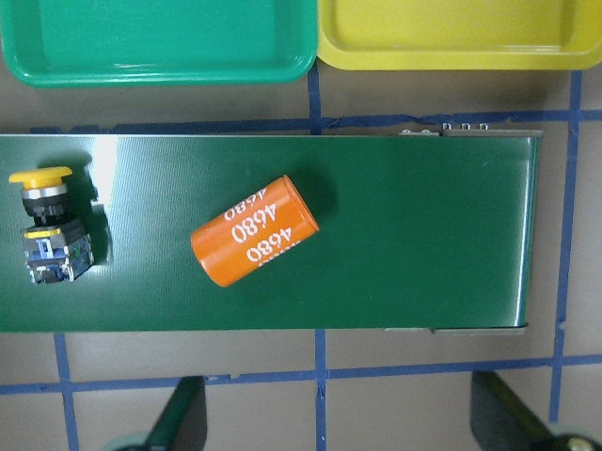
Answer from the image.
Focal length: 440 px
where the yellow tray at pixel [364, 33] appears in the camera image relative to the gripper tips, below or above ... above
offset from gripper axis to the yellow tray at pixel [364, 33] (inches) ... right: 1.6 and up: 7.8
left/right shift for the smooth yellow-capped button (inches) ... left: 7.5
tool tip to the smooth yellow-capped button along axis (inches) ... 5.9
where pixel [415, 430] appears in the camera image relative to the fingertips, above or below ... below
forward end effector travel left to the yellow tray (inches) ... 9.4
